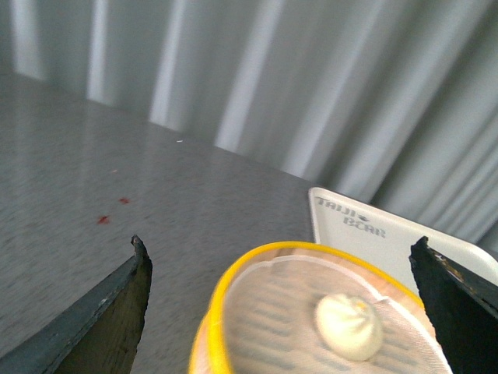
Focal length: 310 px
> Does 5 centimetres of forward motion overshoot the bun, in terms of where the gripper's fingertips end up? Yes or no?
No.
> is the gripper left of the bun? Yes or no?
Yes.
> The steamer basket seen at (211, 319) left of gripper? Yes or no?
Yes.
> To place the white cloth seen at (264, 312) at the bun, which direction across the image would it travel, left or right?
Right.
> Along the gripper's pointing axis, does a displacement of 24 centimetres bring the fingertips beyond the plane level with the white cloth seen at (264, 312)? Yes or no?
Yes.
